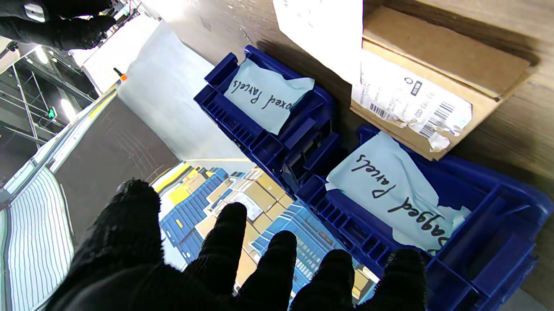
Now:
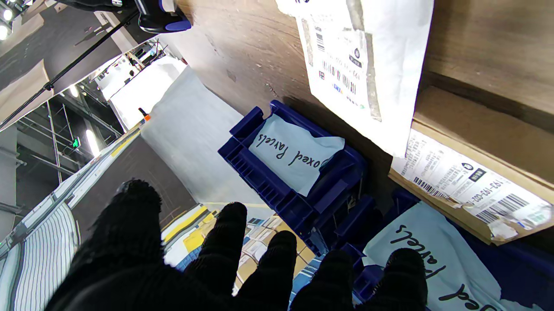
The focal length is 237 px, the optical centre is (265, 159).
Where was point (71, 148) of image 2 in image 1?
[47, 119]
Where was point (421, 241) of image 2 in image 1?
[377, 167]
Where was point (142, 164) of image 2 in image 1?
[121, 125]
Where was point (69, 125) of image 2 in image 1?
[41, 94]
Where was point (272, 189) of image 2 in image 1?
[246, 131]
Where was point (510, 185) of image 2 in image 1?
[440, 92]
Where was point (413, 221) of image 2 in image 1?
[371, 151]
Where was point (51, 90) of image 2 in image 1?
[16, 52]
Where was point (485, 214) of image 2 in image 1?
[425, 128]
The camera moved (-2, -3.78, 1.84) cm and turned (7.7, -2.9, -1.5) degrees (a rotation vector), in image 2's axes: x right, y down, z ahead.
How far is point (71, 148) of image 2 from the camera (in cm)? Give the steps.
Same point in image 1: (47, 119)
Lens distortion: small
With the camera's turn undone = (47, 119) rotated by (-7.7, 2.9, 1.5) degrees = (72, 147)
Shift in x = 72 - 71 = 1 px, too small to triangulate
Depth ≈ 410.2 cm
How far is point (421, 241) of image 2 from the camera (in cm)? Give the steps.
Same point in image 1: (377, 167)
Lens distortion: small
With the camera's turn undone = (377, 167) rotated by (-7.7, 2.9, 1.5) degrees = (393, 203)
Shift in y = 203 - 241 = -38 px
Pixels from centre = 203 - 159 = 44 px
Depth = (focal length × move down - pixels from centre × move ahead) / shift = (237 × (-3.78) - 44 × 1.84) / (-38) = (-895.86 - 80.96) / (-38) = -976.82 / (-38) = 25.7 cm
